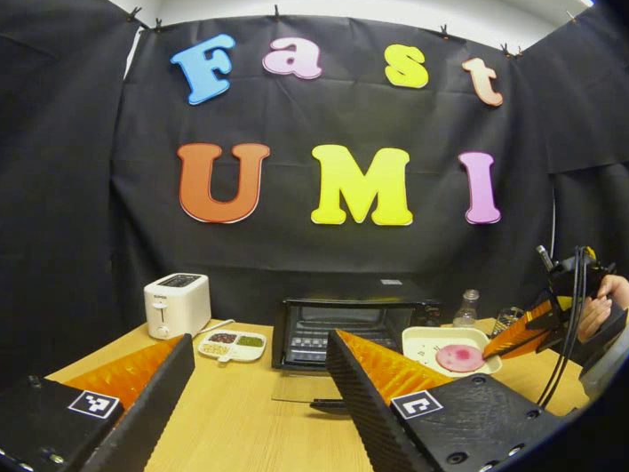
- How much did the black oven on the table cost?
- I can't tell the oven's price from the photo.
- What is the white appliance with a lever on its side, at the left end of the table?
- It is a toaster.
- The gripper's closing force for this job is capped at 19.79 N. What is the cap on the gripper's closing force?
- The closing force is capped at 19.79 N.
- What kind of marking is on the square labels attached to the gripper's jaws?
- They have blocky black-and-white marker patterns, like simple printed codes.
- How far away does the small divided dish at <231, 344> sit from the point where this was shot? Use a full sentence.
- The small divided dish at <231, 344> has a depth from the camera of 64.9 centimeters.
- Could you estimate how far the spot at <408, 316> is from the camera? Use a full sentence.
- The distance between the lens and the spot at <408, 316> is 57.4 centimeters.
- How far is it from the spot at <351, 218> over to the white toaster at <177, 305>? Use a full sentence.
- The Euclidean distance from the spot at <351, 218> to the white toaster at <177, 305> measures 61.4 centimeters.
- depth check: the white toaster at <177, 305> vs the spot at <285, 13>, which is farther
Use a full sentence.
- Between the white toaster at <177, 305> and the spot at <285, 13>, the greater distance from the camera belongs to the spot at <285, 13>.
